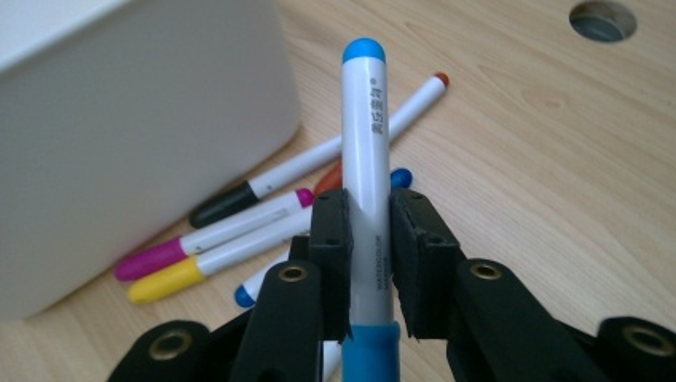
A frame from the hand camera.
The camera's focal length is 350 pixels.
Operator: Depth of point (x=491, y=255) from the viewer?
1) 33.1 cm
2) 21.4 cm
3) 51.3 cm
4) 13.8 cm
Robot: 2) 21.4 cm
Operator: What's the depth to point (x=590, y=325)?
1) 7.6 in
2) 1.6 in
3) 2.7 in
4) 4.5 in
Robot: 1) 7.6 in
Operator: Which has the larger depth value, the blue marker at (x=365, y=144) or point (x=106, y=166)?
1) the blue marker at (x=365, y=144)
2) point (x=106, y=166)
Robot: 2) point (x=106, y=166)
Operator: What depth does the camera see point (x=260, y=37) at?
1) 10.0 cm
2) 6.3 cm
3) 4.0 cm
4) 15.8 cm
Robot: 4) 15.8 cm
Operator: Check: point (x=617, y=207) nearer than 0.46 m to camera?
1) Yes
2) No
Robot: 1) Yes
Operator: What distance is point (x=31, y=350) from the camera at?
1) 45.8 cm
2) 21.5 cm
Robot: 2) 21.5 cm
